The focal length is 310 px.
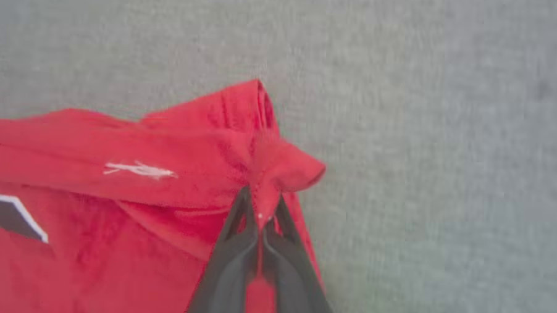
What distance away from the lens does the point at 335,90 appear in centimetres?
15.3

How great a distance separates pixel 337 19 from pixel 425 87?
0.055 m

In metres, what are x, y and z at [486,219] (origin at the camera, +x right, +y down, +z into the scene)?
(0.087, 0.027, 0.136)

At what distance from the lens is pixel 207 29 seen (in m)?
0.169

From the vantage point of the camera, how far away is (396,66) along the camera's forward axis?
0.501ft

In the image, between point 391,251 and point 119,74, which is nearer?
point 391,251

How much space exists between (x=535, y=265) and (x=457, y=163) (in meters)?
0.050

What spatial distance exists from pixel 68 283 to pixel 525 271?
0.703ft

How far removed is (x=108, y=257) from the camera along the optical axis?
0.490ft

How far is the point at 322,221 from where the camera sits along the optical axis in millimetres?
142

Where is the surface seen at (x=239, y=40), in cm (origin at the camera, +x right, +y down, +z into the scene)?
(-2.1, -6.3, 16.5)

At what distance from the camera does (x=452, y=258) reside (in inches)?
5.28

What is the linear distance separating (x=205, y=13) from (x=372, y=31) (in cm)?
9.0

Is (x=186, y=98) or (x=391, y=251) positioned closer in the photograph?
(x=391, y=251)

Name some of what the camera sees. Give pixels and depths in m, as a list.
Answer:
- garment (98,223): 0.153 m

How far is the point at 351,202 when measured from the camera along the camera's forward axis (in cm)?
14.2

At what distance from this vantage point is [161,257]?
146 millimetres
